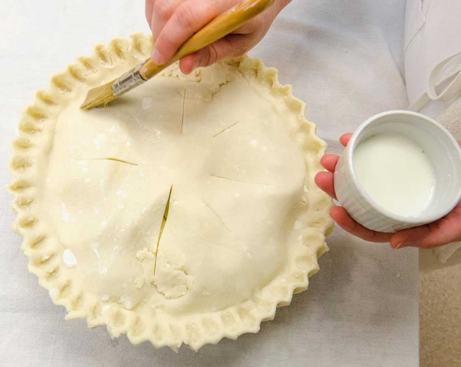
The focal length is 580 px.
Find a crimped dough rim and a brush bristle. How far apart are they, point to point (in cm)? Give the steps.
Crimped dough rim: pixel (119, 315), depth ≈ 43.1 cm
Brush bristle: pixel (99, 96), depth ≈ 45.2 cm
Difference across the image ≈ 16.6 cm
Depth difference = 45.2 - 43.1 = 2.1 cm
Distance = √(difference across the image² + depth difference²) = √(16.6² + 2.1²) = 16.7 cm
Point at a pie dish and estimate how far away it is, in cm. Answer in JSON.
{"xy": [171, 197], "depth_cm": 44.4}
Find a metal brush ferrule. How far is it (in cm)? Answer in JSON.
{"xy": [127, 81], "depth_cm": 43.1}
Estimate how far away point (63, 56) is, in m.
0.559
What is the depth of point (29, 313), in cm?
48.6
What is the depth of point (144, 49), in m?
0.501
